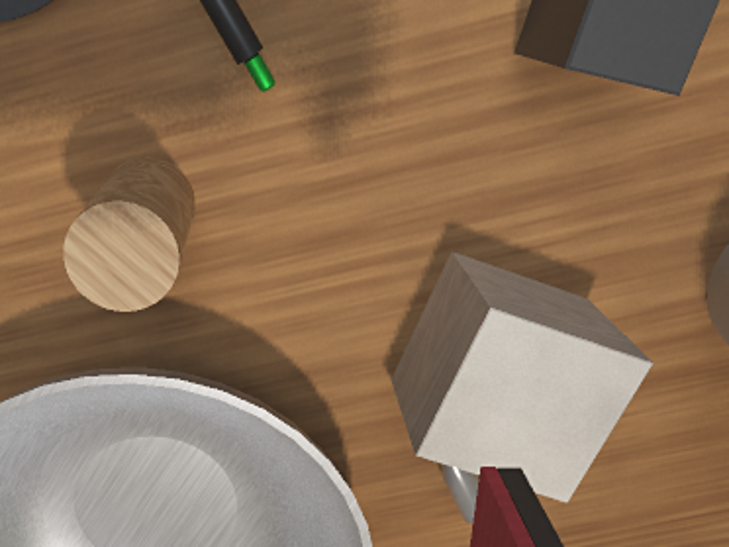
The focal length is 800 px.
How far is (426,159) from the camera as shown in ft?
0.878

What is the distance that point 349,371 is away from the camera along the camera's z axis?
29.0cm

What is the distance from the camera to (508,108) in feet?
0.872

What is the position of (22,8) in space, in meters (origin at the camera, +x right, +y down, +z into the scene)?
(-0.102, -0.079, 0.233)

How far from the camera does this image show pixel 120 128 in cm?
25.2

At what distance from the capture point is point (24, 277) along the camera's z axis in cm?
26.3

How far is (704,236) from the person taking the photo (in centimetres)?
28.9

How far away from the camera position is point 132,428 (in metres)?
0.283

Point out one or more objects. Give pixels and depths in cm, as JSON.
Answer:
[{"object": "plug", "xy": [224, 8], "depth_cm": 23.6}, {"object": "cylinder", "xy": [132, 236], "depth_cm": 20.6}, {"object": "block", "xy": [514, 377], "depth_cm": 24.0}]

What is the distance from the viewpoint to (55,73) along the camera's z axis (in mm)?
244
